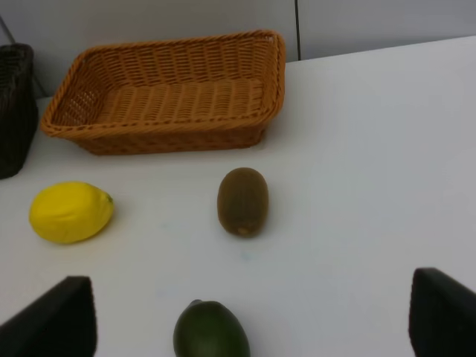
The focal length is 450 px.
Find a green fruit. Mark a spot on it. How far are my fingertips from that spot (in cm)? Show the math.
Where the fingertips would meet: pixel (253, 296), depth ≈ 12.0 cm
Green fruit: pixel (212, 333), depth ≈ 34.2 cm
Ahead = object depth − fingertip depth = 34.2 − 12.0 = 22.2 cm
Right of the fingertips ≈ -2.3 cm
Down from the fingertips ≈ 8.5 cm
Total distance = √(ahead² + right² + down²) = √(22.2² + (-2.3)² + 8.5²) = 23.9 cm
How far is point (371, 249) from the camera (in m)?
0.428
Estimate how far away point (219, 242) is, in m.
0.462
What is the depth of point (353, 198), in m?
0.473
